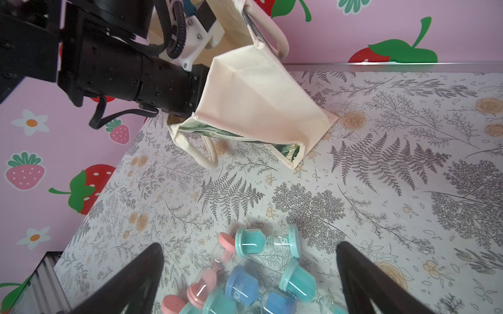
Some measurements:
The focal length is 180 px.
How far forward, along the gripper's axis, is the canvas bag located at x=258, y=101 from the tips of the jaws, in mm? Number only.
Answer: 157
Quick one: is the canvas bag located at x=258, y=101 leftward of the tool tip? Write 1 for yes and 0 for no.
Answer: 0
